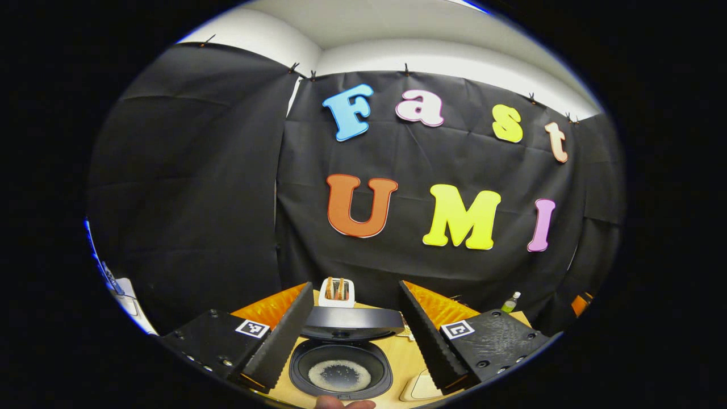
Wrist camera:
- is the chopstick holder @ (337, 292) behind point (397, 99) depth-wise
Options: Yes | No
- No
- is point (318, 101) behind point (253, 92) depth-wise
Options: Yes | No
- Yes
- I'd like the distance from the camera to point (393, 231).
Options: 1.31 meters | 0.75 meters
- 0.75 meters
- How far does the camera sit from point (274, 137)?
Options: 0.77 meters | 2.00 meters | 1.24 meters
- 0.77 meters
